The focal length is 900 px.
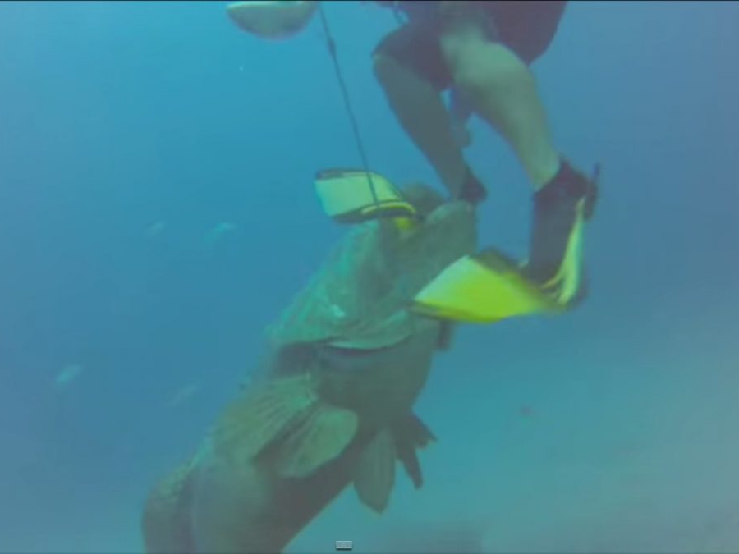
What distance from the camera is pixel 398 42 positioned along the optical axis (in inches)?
108

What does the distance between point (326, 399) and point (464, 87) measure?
1.06 metres

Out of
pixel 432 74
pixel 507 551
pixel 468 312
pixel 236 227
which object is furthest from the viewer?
pixel 236 227

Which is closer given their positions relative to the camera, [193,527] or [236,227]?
[193,527]

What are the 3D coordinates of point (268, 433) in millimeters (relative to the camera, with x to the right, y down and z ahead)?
(-321, 497, 2849)

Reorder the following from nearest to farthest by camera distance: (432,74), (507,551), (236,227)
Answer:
(432,74) → (507,551) → (236,227)

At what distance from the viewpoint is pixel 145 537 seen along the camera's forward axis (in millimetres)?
3353

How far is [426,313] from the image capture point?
218cm

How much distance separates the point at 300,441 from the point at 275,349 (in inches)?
14.2

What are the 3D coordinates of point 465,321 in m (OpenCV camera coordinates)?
(0.23, 0.10, 2.13)

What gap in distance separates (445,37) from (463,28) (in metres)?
0.06

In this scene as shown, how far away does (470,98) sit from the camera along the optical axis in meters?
2.51

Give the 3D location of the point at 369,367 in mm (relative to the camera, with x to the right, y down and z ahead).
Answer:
(-1, 281, 2800)

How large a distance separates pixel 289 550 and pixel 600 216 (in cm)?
647

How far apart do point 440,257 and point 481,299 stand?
795mm

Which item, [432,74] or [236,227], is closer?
[432,74]

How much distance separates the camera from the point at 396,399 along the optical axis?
292 centimetres

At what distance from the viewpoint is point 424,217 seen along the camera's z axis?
2.83 metres

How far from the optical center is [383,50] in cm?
275

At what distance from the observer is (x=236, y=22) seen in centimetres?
286

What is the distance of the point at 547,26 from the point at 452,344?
1.08m

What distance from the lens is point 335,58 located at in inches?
104

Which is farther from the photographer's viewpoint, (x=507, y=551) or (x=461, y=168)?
(x=507, y=551)
